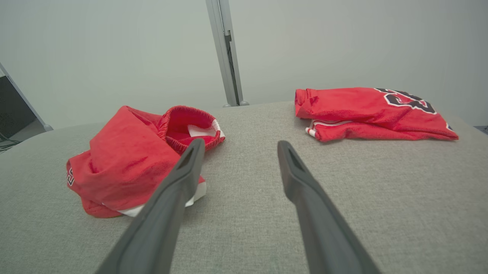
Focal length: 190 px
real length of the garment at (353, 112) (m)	0.21
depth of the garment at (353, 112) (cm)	28
